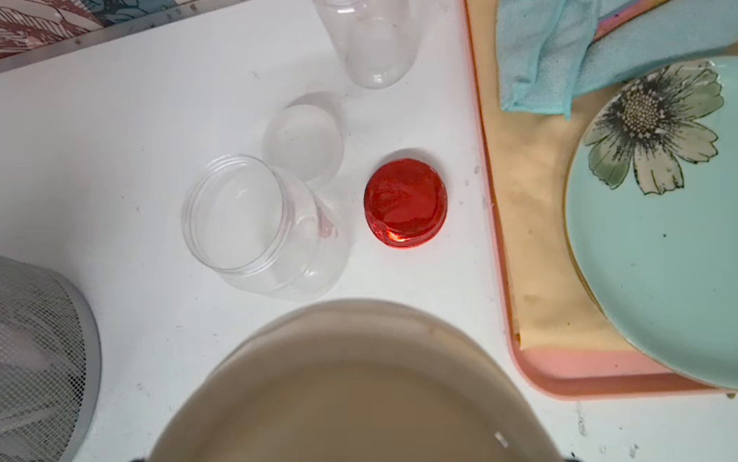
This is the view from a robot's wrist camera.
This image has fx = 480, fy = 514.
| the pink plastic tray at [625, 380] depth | 12.5 in |
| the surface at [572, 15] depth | 14.2 in |
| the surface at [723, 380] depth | 11.4 in |
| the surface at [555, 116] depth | 13.7 in |
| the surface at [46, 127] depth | 17.8 in |
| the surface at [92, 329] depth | 15.4 in |
